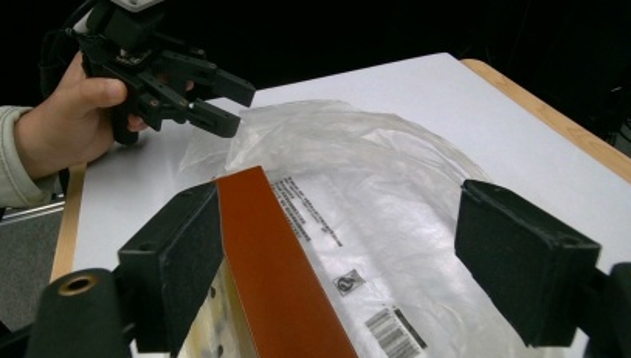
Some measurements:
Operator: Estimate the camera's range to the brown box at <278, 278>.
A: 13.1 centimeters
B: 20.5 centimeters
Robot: B
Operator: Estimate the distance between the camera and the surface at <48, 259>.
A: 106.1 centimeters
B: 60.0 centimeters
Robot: A
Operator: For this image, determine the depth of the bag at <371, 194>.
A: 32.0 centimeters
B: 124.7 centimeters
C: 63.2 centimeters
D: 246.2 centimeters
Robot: A
